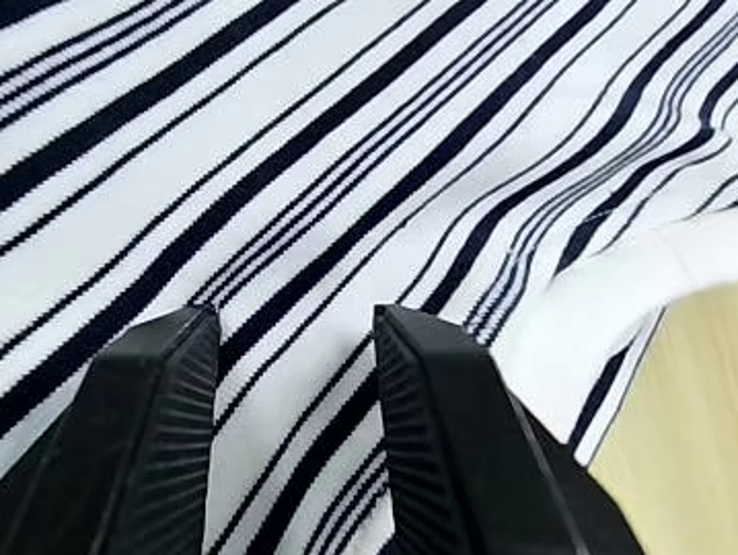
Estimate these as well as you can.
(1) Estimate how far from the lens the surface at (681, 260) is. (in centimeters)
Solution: Roughly 17.2 centimeters
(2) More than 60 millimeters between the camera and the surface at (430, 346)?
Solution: Yep
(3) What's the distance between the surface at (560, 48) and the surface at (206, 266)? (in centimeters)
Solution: Roughly 12.7 centimeters
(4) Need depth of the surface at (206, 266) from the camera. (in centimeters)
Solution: Roughly 11.0 centimeters
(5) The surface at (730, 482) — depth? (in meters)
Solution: Roughly 0.159 meters
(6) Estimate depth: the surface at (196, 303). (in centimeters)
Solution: Roughly 10.7 centimeters
